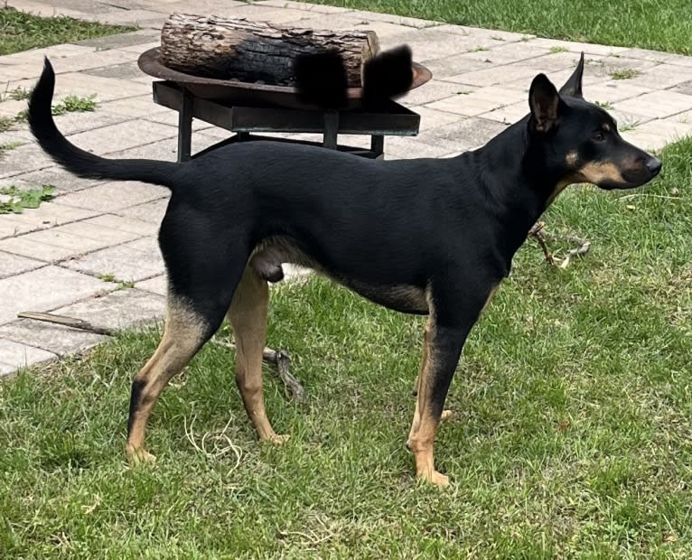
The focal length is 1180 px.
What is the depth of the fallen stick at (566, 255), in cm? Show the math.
Opposite edges: (530, 231), (585, 254)
Physical size: about 31.5 cm
Apparent size = sqrt((585 - 530)^2 + (254 - 231)^2) = 60 px
Distance from the camera = focal length * physical size / apparent size = 1180 * 31.5 / 60 = 619.5 cm
